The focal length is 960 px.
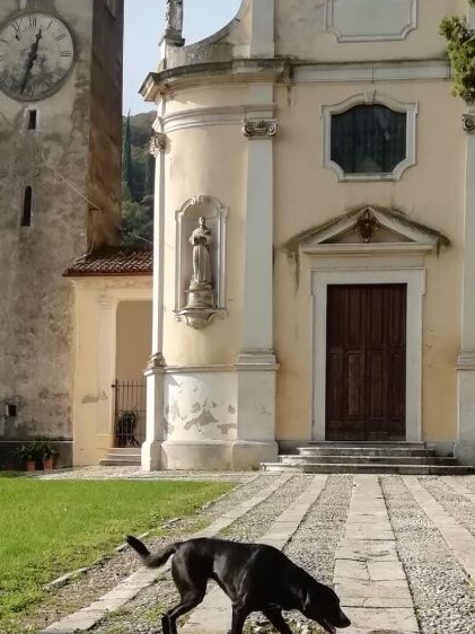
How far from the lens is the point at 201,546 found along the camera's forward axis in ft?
14.1

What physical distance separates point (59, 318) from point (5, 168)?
163 inches

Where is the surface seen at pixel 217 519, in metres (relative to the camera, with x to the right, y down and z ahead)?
(-0.20, 1.98, 9.21)

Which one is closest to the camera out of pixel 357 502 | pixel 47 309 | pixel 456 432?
pixel 357 502

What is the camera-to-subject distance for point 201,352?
57.9 feet

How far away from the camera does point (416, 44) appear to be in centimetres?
1776

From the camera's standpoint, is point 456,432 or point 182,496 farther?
point 456,432

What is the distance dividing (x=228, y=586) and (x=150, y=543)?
12.7 feet

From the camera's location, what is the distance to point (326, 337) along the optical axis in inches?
690

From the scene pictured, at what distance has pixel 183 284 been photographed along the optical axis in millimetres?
18047

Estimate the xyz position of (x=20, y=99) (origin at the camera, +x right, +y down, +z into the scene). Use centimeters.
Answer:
(-529, -527, 2398)

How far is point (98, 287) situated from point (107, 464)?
404cm

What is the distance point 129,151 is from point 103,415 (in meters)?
27.3

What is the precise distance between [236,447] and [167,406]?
1701mm

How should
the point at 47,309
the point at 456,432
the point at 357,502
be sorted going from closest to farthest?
the point at 357,502 → the point at 456,432 → the point at 47,309

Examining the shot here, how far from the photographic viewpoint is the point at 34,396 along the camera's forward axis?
2206 cm

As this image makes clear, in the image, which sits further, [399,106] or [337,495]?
[399,106]

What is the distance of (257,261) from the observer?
694 inches

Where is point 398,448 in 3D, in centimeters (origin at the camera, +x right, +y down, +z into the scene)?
(280, 228, 1643)

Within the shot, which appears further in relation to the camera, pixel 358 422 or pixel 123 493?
pixel 358 422

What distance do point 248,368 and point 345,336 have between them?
1905mm

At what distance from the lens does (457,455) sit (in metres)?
16.3

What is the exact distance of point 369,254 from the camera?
17.4 meters
